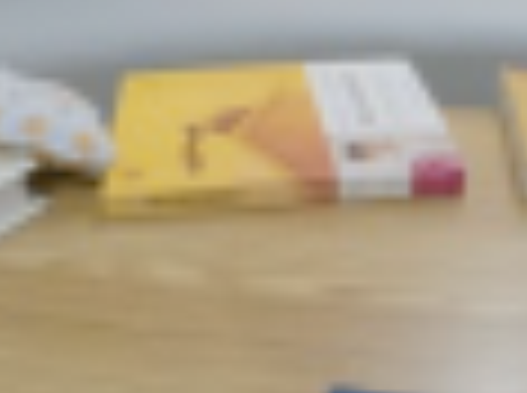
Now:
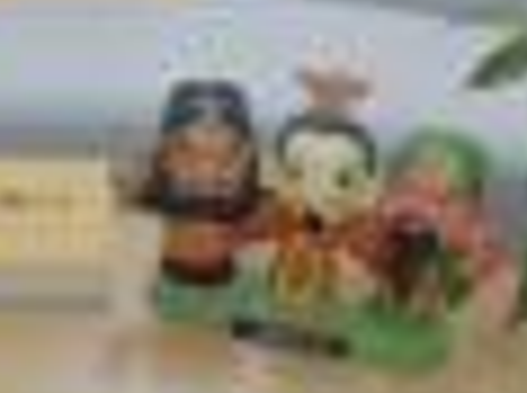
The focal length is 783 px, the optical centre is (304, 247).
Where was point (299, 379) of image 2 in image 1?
out of view
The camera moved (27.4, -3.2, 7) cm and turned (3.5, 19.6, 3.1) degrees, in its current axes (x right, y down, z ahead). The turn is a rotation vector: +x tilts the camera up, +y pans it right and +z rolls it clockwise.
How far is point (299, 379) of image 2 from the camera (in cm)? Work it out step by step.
Same point in image 1: out of view, so can't triangulate
Depth: about 40.7 cm
